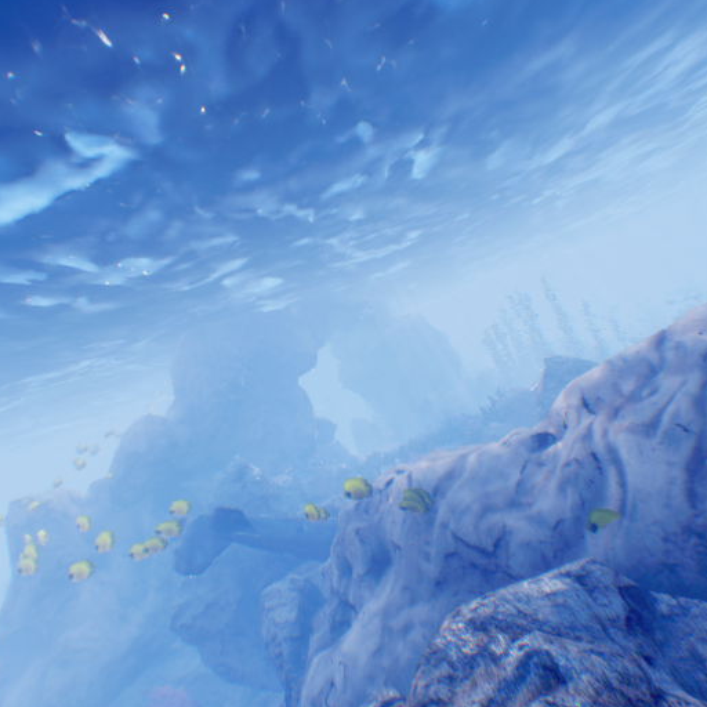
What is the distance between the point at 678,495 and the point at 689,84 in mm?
19822

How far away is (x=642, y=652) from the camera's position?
15.9 ft

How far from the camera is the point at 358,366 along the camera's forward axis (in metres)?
40.4

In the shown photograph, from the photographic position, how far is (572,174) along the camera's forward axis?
81.9ft

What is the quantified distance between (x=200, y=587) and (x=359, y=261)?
58.3 feet

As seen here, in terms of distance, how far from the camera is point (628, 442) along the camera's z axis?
6905mm

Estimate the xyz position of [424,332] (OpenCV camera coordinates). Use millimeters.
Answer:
(6150, -2099, 40096)

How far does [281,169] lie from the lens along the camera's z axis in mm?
11987

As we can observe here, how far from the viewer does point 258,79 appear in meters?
8.31

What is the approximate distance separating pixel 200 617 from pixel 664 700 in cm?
1433

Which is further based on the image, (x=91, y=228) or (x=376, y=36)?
(x=91, y=228)

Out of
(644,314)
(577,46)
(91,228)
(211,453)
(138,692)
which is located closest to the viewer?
(91,228)

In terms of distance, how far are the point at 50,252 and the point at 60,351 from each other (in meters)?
10.9

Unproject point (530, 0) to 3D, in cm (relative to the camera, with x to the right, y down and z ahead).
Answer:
(378, -762, 934)

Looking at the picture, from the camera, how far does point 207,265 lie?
16918 millimetres

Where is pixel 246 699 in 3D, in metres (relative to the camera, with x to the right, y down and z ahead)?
(-3.61, 11.29, 15.10)

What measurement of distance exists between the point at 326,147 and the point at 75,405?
34747 mm

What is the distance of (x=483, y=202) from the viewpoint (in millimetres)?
23477

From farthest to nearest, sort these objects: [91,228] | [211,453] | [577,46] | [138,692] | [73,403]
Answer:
1. [73,403]
2. [211,453]
3. [138,692]
4. [577,46]
5. [91,228]

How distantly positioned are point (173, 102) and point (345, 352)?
111ft

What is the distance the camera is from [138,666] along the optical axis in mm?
17196

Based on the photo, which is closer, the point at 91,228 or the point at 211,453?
the point at 91,228

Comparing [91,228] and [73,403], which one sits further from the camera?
[73,403]
